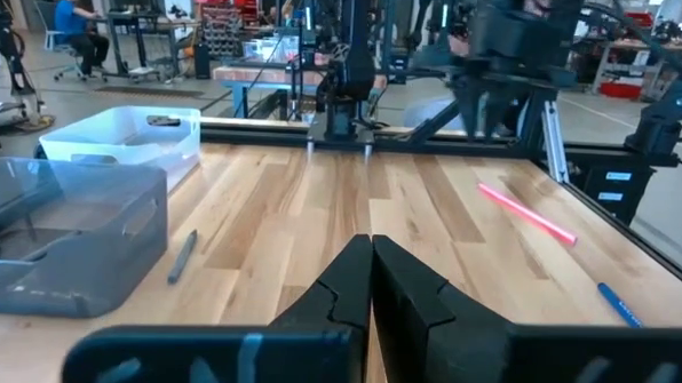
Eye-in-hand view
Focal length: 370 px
[request] Compare point x=98, y=247 with point x=117, y=110: which one is closer to the camera?
[reply] point x=98, y=247
[request] Could you check if point x=565, y=182 is closer to the camera than 100 cm?
[reply] yep
[request] How far does point x=161, y=110 lie from the point of view of this shot?
[reply] 60.2 cm
[request] How far from the camera would you say point x=112, y=17 is?
[reply] 419.7 cm
[request] How far is point x=81, y=30 from where the picture was taken?
[reply] 414.5 cm
